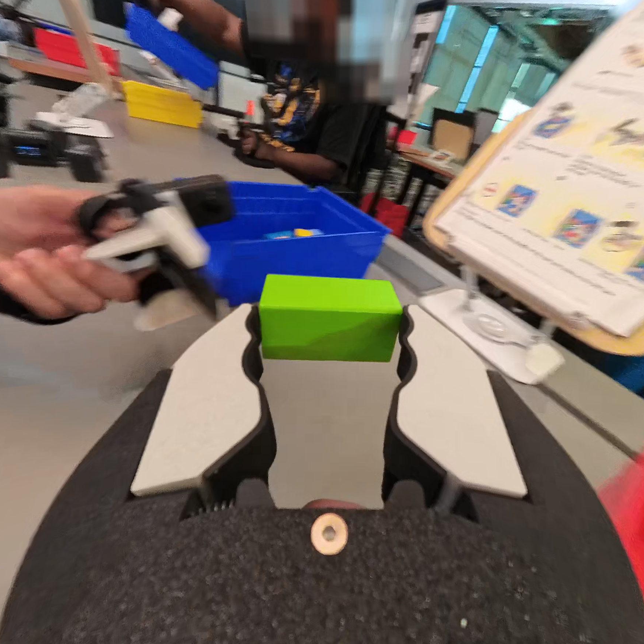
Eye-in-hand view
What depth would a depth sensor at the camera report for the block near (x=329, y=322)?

Approx. 0.127 metres

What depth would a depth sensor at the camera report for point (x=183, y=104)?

Approx. 1.318 metres

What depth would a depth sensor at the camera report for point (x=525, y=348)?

Approx. 0.496 metres

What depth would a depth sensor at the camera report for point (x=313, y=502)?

Approx. 0.240 metres

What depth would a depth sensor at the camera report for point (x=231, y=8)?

Approx. 2.929 metres

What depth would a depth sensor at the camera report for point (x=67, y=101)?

Approx. 0.972 metres

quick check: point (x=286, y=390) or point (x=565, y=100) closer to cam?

Point (x=286, y=390)

